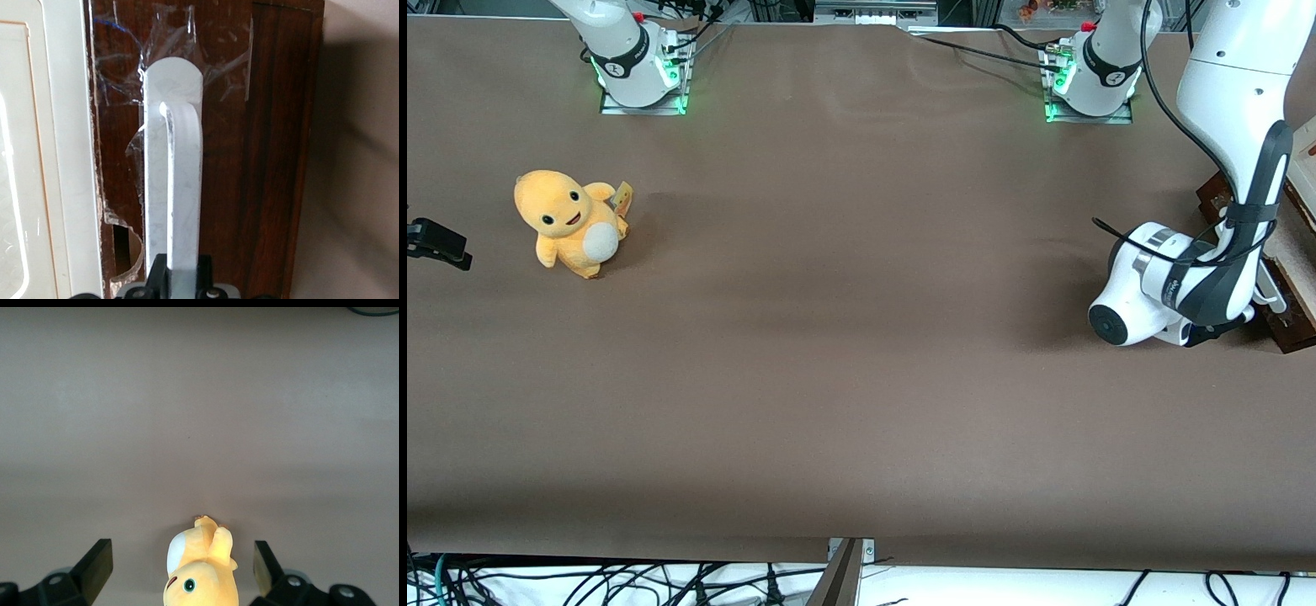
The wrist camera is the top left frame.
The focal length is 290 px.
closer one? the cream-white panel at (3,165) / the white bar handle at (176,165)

The white bar handle is closer.

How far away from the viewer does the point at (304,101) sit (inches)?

11.8 inches or so.

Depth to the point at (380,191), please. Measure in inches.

I'd say 8.9 inches.

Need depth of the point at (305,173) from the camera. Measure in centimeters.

Roughly 31.5 centimeters from the viewpoint.

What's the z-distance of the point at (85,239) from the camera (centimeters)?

Maybe 26.7 centimeters.

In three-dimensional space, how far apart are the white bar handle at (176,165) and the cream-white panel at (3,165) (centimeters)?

Somewhere around 18.9 centimeters.

